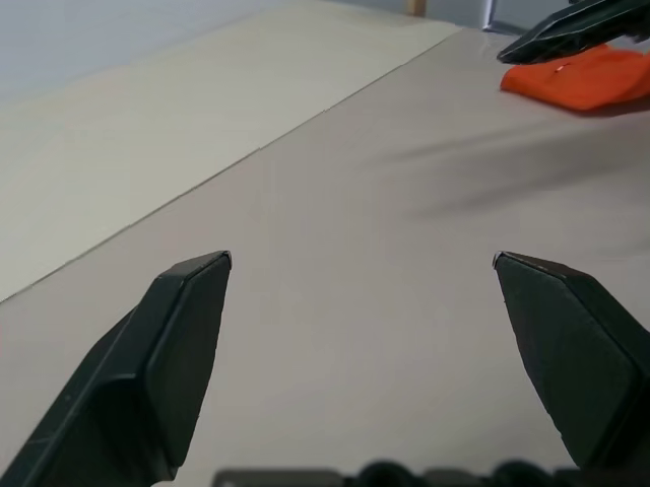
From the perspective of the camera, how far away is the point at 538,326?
0.083 meters

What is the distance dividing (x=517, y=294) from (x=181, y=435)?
77 millimetres

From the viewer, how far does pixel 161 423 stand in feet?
0.206

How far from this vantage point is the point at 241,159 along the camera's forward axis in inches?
15.33

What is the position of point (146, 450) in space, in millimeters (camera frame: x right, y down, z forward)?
(-29, 33, 64)

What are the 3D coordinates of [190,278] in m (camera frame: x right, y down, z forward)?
(-0.026, 0.007, 0.078)

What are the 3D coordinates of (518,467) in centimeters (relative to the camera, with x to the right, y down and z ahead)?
(2.6, 3.0, 5.3)

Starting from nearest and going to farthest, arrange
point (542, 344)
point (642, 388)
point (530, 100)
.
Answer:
point (642, 388) → point (542, 344) → point (530, 100)

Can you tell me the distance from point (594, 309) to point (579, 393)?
0.015 metres

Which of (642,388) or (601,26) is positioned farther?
(601,26)

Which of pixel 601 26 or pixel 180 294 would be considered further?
pixel 601 26

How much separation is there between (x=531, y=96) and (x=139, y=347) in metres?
0.532

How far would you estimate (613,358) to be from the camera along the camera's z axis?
6.2cm

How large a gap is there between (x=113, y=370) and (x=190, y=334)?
0.015 m

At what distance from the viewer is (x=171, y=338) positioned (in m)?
0.065

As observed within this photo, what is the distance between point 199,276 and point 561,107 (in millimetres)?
503

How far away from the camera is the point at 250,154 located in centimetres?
39.6

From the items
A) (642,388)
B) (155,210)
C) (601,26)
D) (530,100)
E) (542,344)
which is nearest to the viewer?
(642,388)

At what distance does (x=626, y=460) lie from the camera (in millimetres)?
63

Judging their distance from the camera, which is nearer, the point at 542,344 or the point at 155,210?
the point at 542,344

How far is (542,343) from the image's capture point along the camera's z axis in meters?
0.081

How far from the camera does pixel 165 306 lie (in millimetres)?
68
